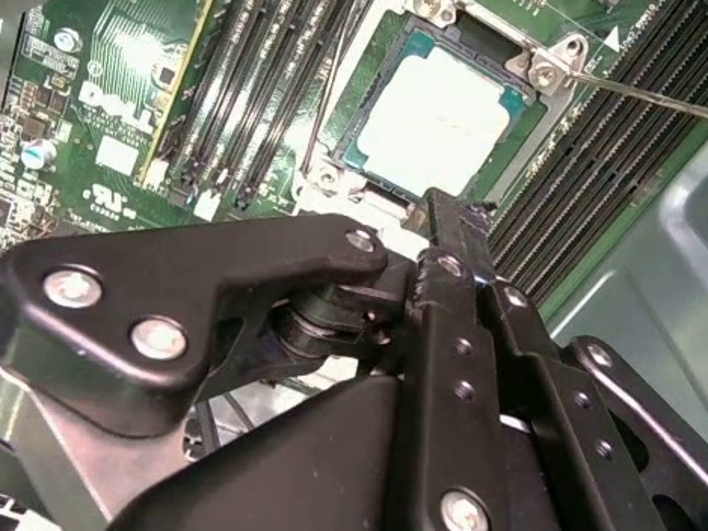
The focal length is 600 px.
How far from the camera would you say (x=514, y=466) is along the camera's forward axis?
0.082 meters

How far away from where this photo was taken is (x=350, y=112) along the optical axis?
0.211 meters

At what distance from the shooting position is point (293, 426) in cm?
7.3

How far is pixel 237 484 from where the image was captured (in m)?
0.062

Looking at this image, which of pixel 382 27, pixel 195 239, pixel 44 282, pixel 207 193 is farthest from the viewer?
pixel 207 193

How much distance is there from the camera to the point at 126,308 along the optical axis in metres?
0.072

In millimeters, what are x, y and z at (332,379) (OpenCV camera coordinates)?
(-9, 53, 280)

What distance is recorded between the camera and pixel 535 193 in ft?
0.726

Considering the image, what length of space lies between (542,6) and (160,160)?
138 millimetres

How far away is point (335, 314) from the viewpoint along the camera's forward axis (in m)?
0.108

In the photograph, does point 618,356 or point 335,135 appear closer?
point 618,356

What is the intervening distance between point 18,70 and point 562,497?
0.220m

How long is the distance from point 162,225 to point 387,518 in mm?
200

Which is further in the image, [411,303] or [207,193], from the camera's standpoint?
[207,193]

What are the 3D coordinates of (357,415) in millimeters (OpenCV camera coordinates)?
(0, 20, 78)

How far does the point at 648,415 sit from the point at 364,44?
0.486 feet

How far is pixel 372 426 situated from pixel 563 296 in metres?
0.188

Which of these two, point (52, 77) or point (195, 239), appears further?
point (52, 77)

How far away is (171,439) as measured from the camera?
72mm

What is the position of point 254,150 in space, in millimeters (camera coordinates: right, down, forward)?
(-36, -42, 221)

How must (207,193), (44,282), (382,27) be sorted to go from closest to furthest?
(44,282) → (382,27) → (207,193)

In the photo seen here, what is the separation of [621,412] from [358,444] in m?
0.057

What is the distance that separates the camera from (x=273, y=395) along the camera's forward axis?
0.996ft
